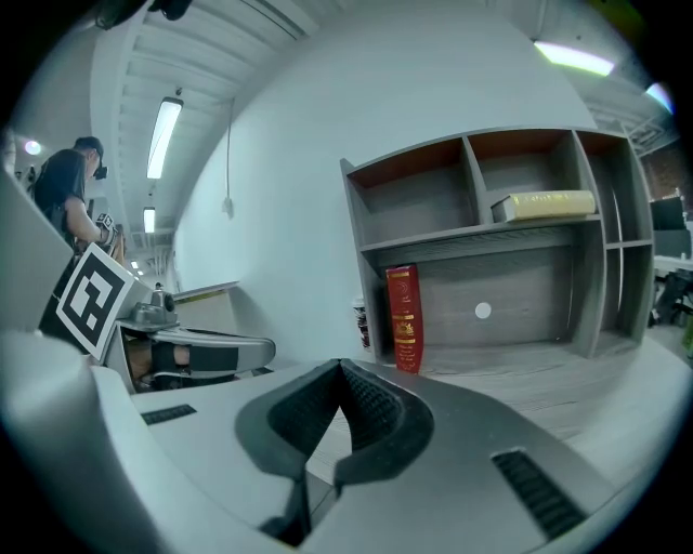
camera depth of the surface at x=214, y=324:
63.2cm
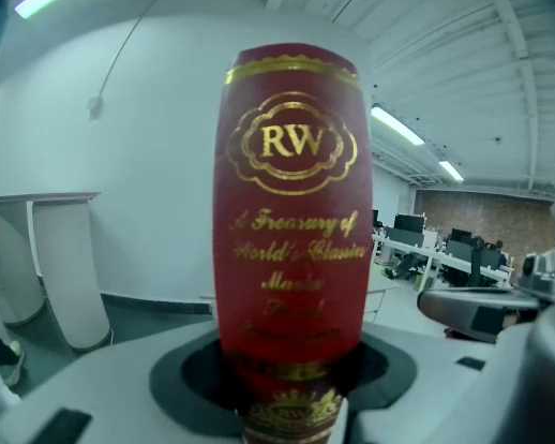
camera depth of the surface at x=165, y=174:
69.5cm
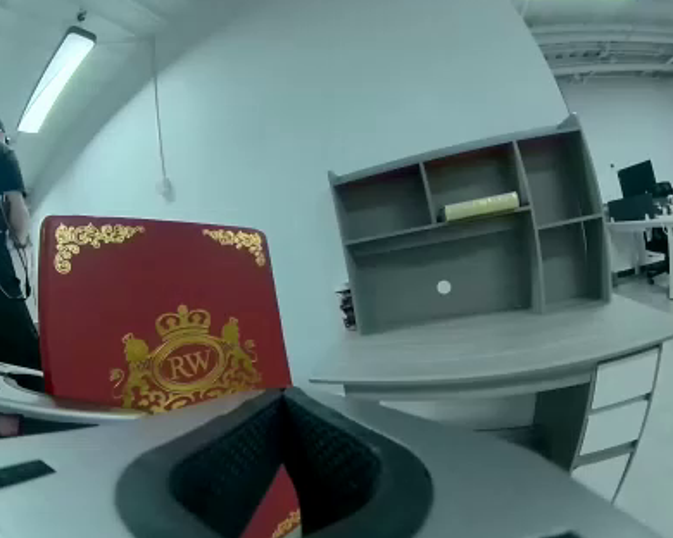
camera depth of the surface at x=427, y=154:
70.3cm
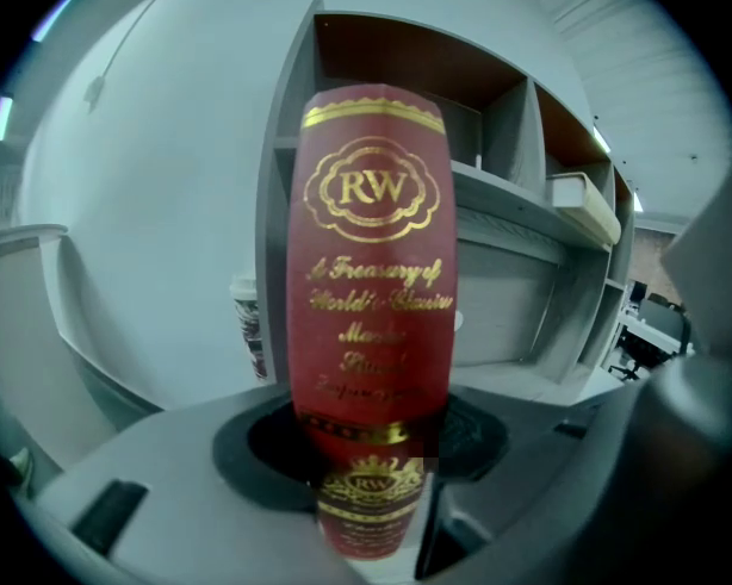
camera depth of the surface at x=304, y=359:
6.1cm
